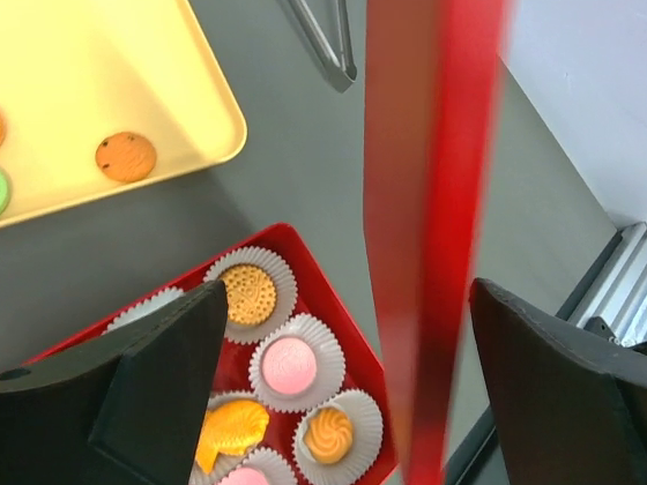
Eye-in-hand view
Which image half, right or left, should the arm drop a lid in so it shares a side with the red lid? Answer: Right.
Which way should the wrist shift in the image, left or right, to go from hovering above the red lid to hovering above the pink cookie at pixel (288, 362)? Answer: Left.
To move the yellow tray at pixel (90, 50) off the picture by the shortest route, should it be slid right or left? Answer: Left.
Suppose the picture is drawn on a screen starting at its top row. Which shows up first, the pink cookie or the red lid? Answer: The red lid.
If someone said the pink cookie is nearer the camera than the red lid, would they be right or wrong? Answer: Wrong.
